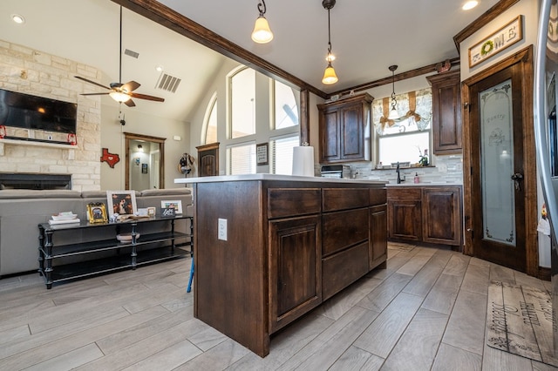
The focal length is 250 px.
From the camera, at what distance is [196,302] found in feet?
5.62

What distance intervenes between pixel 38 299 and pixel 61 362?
1.13 m

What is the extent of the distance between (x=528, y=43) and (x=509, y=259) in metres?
2.25

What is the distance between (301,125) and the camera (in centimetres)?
470

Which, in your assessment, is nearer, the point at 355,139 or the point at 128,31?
the point at 355,139

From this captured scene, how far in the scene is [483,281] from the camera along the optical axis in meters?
2.34

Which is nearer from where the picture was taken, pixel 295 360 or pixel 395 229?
pixel 295 360

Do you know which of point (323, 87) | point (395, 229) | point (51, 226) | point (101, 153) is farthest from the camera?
point (101, 153)

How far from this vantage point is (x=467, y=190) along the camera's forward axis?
3236 mm

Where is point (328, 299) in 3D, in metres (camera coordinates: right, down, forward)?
(0.38, 0.88, 1.93)

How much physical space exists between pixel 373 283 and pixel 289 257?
4.25ft

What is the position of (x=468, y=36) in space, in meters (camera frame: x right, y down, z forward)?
(2.42, -1.91, 3.20)

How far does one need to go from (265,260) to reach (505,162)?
3.09 m

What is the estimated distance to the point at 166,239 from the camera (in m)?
3.02

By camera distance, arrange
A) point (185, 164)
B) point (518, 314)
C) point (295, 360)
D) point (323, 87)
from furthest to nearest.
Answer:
point (185, 164) → point (323, 87) → point (518, 314) → point (295, 360)

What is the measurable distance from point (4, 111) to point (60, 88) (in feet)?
3.44

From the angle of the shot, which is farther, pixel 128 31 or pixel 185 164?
pixel 185 164

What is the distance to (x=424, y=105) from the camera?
4152mm

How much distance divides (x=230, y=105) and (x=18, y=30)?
4.43 meters

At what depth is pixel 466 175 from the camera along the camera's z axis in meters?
3.25

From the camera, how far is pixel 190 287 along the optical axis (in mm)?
2195

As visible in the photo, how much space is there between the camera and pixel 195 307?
172 cm

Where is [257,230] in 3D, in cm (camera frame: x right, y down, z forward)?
(-11, 23, 130)
